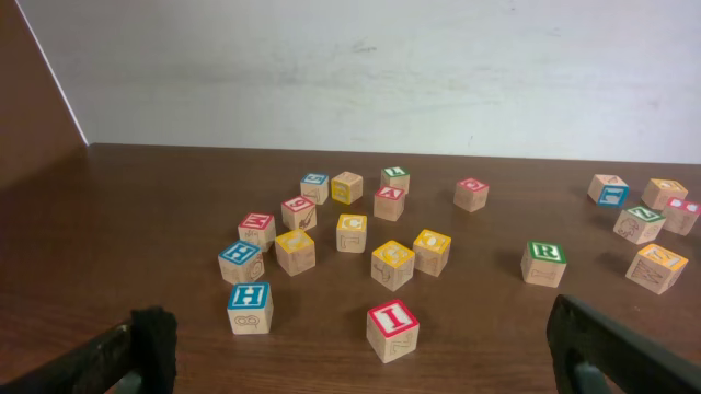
Query: The block at (x=392, y=323) less wide than 8 cm?
A. Yes B. No
Result: A. Yes
Query: Tell me how far into the scene the cube at (x=249, y=308) sits, measured from the camera.
A. 28.3 cm B. 15.6 cm
Result: A. 28.3 cm
